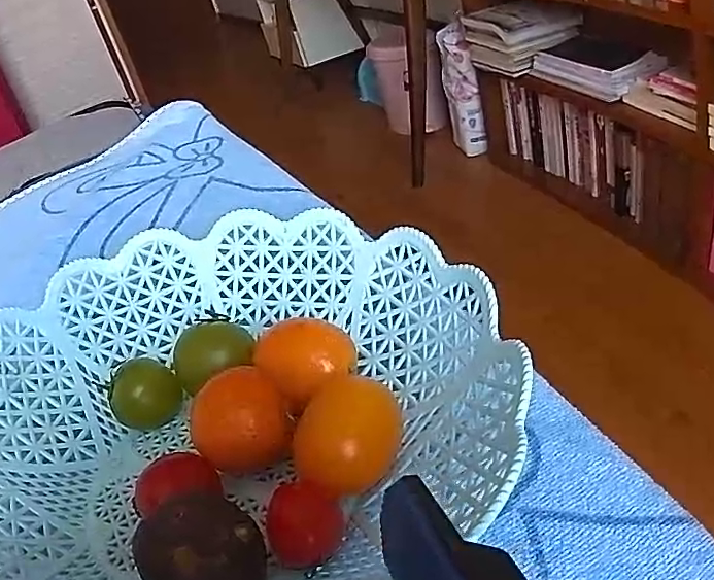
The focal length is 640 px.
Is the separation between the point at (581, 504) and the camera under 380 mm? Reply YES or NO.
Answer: YES
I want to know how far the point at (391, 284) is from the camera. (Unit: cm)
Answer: 25.3 cm
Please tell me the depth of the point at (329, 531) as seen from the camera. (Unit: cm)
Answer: 18.1 cm
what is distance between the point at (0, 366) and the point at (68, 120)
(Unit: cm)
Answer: 212.7 cm
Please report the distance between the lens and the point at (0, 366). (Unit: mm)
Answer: 233 mm
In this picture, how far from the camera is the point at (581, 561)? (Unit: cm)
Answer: 17.8 cm
